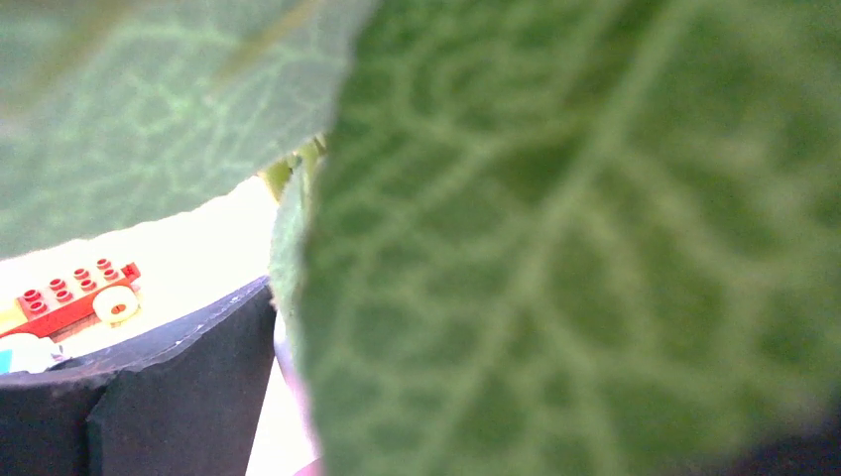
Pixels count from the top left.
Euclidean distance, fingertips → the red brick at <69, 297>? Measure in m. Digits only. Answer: 0.303
